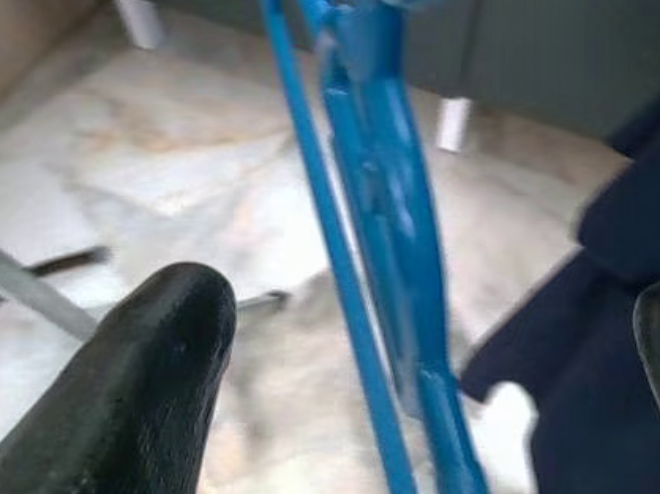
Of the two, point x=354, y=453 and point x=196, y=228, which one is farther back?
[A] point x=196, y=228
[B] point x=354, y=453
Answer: [A]
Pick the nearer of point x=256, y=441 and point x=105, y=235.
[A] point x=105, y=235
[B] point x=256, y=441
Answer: [B]
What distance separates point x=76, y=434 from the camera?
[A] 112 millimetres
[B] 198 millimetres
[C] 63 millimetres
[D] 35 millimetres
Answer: [C]
